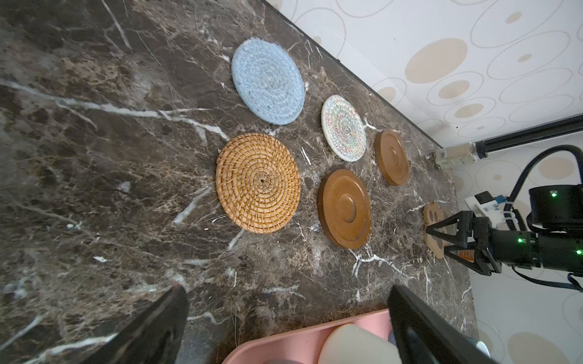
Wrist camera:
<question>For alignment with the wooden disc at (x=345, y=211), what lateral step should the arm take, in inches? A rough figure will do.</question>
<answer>Right: 3 in.</answer>
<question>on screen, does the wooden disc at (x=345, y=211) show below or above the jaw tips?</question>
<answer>Above.</answer>
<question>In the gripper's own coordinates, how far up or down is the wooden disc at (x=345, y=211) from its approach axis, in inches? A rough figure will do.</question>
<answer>Down: 3 in.</answer>
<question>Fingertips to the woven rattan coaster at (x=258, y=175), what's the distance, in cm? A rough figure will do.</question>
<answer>15 cm.</answer>
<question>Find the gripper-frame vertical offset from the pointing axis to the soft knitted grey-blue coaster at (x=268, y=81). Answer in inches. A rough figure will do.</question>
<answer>Up: 3 in.</answer>
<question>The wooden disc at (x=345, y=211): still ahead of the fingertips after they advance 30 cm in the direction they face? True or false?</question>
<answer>False.</answer>
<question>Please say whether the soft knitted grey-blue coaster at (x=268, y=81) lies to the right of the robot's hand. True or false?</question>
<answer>False.</answer>
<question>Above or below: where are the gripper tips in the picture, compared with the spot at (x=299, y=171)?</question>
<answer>Below.</answer>
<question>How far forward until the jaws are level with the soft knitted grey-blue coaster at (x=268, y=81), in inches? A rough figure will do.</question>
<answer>9 in.</answer>
